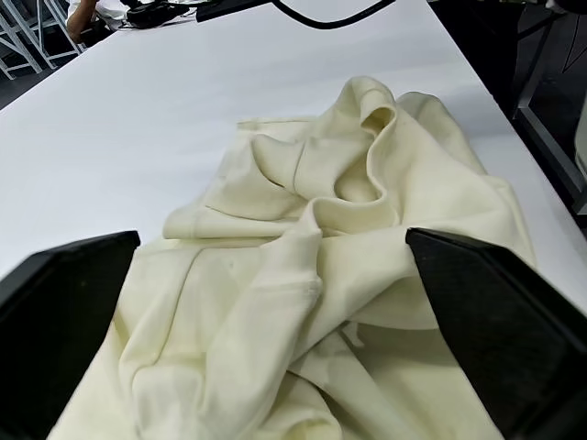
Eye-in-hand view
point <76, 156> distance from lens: 330 millimeters
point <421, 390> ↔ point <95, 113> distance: 509 millimeters
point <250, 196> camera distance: 166 millimeters
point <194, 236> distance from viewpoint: 168 millimeters
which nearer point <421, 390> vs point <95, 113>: Point <421, 390>
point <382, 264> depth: 99 millimeters
